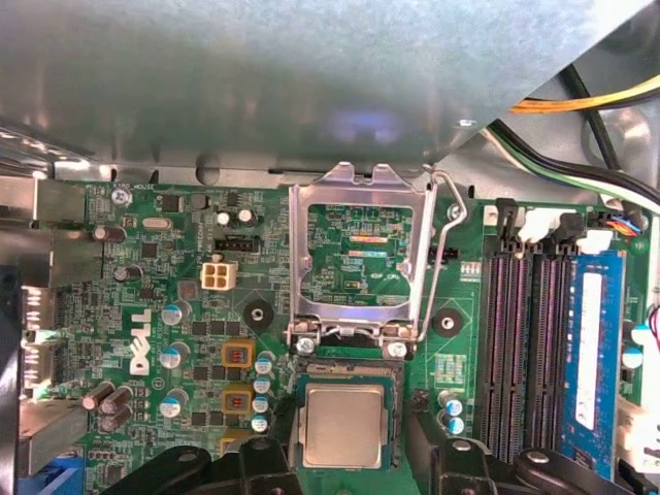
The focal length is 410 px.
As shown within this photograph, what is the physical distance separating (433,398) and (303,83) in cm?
13.3

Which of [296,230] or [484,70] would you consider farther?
[296,230]

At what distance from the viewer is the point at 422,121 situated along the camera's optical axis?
9.2 centimetres

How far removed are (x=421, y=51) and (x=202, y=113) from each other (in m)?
0.057

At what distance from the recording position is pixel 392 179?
0.427 ft

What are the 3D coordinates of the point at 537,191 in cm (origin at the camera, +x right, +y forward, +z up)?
(8.4, 16.4, 2.5)

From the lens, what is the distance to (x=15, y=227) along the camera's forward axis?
13.3 cm

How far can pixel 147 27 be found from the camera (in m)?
0.057

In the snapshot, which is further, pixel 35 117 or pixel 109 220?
pixel 109 220

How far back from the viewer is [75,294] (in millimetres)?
161

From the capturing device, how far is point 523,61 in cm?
6.0

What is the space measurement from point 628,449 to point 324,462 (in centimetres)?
10.8

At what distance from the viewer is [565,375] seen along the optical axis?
155 mm

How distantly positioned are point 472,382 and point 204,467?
0.354 feet

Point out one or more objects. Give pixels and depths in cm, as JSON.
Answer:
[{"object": "cpu", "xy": [343, 425], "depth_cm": 15.3}]

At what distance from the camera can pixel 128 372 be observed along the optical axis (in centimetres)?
16.2

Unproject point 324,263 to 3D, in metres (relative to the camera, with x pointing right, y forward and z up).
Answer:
(-0.002, 0.159, -0.004)

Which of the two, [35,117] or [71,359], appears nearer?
[35,117]
